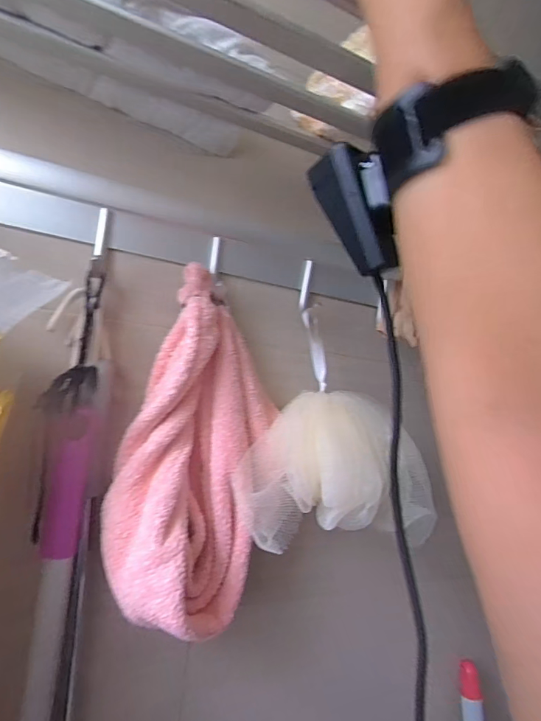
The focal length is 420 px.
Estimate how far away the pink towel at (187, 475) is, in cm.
39.1
